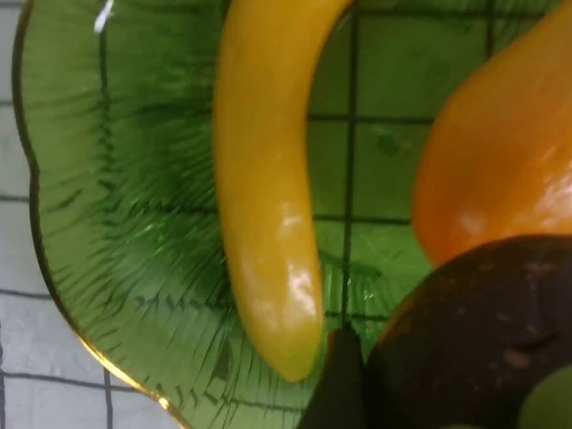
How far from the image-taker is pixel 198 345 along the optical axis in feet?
0.744

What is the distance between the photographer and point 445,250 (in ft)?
0.568

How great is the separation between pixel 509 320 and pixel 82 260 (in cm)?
16.9

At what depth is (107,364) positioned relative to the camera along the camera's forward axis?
0.208 meters

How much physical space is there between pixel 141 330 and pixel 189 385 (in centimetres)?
2.7

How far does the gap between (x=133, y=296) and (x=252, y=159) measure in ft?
0.261

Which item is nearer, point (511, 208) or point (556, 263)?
point (556, 263)

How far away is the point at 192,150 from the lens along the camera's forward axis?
233 millimetres

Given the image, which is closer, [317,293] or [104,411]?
[317,293]

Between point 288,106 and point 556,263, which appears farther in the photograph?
point 288,106

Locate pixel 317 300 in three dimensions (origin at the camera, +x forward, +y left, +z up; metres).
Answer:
(0.200, -0.011, -0.029)

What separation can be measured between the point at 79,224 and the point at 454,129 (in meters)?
0.136

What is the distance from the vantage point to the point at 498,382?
8.1 centimetres

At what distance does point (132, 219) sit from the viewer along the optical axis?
0.759 feet

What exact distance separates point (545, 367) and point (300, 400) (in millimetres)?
161

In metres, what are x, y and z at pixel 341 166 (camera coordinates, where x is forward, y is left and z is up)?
(0.229, -0.022, 0.018)

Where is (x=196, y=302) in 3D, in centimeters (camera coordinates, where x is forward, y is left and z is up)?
(23.4, 3.6, -3.5)

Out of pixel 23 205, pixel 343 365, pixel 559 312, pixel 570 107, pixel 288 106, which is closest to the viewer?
pixel 559 312

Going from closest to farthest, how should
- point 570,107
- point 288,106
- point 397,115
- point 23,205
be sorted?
point 570,107 < point 288,106 < point 397,115 < point 23,205

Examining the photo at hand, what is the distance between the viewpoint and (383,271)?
23.1 centimetres

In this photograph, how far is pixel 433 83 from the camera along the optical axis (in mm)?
221

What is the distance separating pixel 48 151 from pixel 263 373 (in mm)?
113

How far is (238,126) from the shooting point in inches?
7.23
